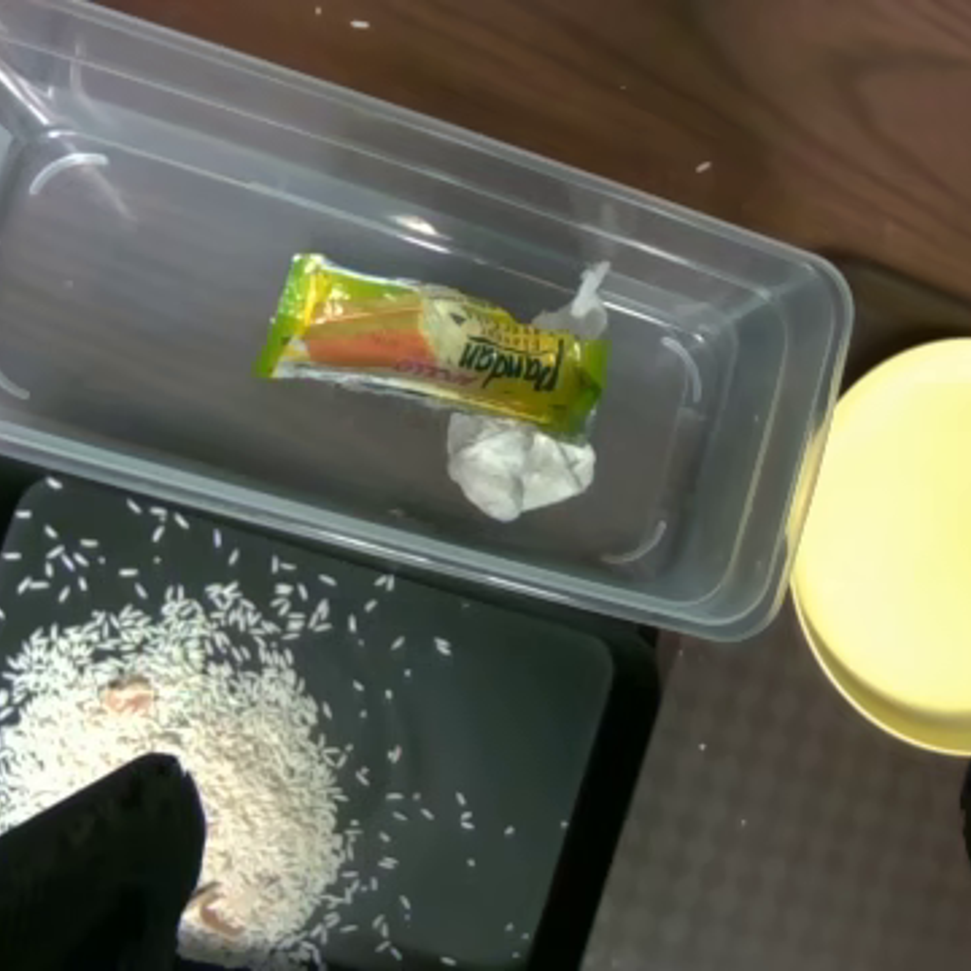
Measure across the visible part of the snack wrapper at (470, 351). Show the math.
Physical size ≈ 13.2 cm
Endpoints: (276, 312), (603, 379)
Size in pixels = √((603 - 276)² + (379 - 312)²) = 334 px
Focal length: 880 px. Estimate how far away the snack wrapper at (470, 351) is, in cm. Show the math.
Depth = focal length × physical size / size in pixels = 880 × 13.2 / 334 = 34.8 cm
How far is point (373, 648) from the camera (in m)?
0.362
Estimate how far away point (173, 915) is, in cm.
9.1
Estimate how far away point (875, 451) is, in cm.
40.3
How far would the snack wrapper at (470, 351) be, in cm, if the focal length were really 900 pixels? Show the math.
Depth = focal length × physical size / size in pixels = 900 × 13.2 / 334 = 35.6 cm
